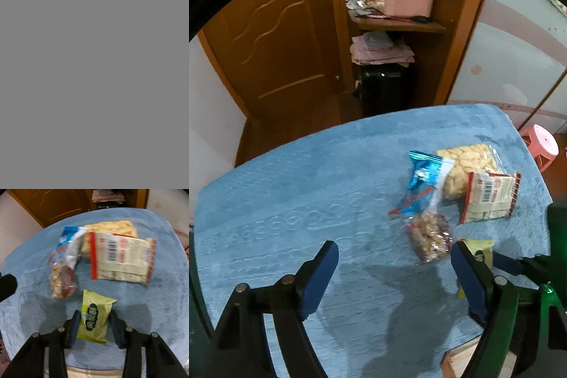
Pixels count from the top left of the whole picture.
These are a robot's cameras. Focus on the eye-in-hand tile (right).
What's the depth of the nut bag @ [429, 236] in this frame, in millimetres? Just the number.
169
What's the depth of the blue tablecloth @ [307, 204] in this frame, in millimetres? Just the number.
213
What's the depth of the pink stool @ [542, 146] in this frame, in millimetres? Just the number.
695
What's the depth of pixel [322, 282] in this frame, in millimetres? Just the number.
86
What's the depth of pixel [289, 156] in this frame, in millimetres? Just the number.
240
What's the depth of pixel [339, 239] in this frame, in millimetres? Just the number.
197
